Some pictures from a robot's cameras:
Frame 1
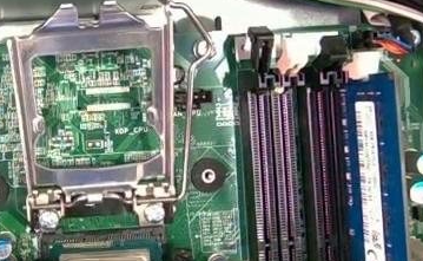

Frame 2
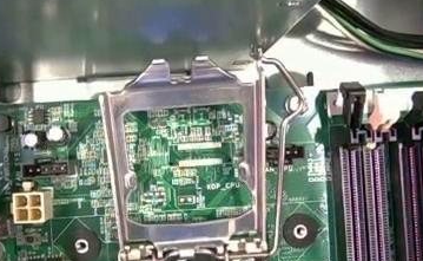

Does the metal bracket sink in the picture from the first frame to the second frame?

Yes

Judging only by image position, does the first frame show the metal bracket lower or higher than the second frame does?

Higher

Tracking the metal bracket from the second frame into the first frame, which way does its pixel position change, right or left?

Left

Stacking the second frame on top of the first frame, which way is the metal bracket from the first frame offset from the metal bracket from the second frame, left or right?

Left

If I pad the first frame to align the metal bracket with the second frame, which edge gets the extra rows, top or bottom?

Top

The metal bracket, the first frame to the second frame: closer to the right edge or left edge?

Right edge

